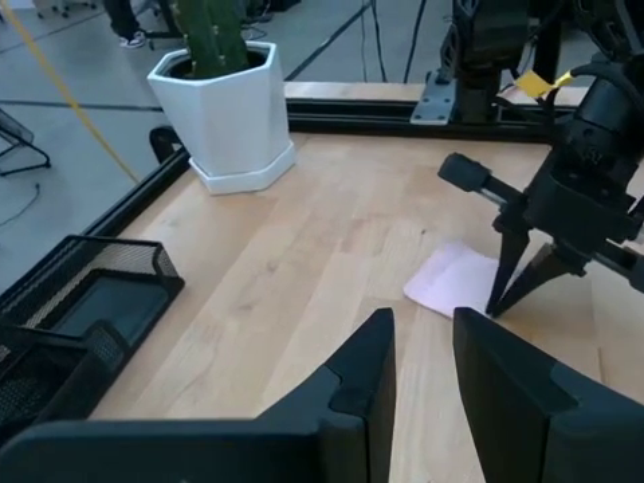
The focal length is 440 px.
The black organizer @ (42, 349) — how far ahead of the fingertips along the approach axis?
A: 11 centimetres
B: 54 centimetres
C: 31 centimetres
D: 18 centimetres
D
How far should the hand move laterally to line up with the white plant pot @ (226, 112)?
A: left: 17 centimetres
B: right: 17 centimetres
A
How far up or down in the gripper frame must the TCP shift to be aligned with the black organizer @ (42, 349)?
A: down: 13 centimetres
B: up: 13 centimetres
A
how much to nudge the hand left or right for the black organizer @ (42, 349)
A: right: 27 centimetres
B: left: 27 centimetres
B
